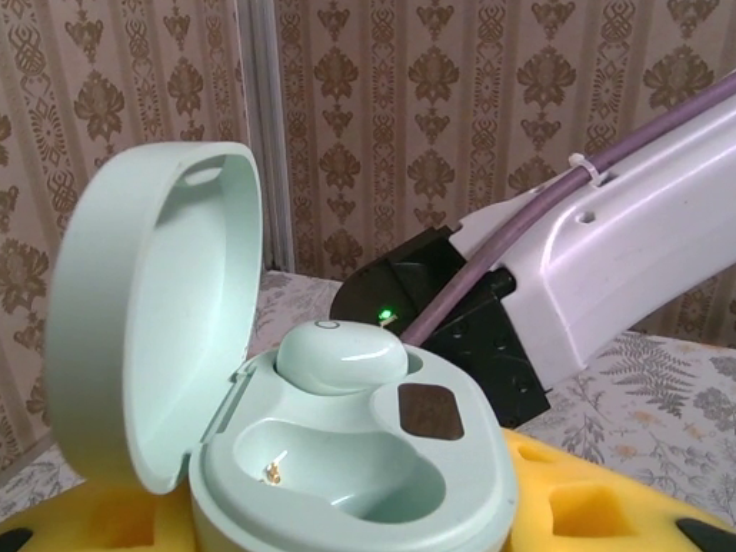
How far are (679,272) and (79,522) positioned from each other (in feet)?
0.693

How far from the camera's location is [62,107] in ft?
1.735

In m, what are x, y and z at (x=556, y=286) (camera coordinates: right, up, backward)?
(0.065, -0.004, -0.195)

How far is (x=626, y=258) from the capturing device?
202 mm

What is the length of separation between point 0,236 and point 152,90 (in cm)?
24.6

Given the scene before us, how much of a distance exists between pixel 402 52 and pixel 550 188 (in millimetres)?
582

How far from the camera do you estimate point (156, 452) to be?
64 millimetres

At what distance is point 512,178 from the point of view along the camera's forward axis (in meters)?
0.741

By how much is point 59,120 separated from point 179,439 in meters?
0.565

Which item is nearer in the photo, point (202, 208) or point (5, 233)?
point (202, 208)

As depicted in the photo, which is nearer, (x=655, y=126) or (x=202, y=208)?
(x=202, y=208)

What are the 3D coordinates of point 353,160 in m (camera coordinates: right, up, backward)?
(-0.022, 0.170, -0.820)

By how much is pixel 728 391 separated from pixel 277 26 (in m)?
0.714

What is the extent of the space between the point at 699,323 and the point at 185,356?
78.9 cm

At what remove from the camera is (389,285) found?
0.726 ft

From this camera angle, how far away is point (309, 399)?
0.078 meters

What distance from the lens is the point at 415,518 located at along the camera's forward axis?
0.205ft

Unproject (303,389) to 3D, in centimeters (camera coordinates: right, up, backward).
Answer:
(-0.9, -1.7, -8.2)

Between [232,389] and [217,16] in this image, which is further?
[217,16]

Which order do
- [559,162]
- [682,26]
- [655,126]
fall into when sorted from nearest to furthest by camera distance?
[655,126], [682,26], [559,162]

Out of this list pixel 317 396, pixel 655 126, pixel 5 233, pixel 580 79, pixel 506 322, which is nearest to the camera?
pixel 317 396

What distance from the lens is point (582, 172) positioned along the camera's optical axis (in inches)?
8.22

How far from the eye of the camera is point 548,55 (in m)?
0.665
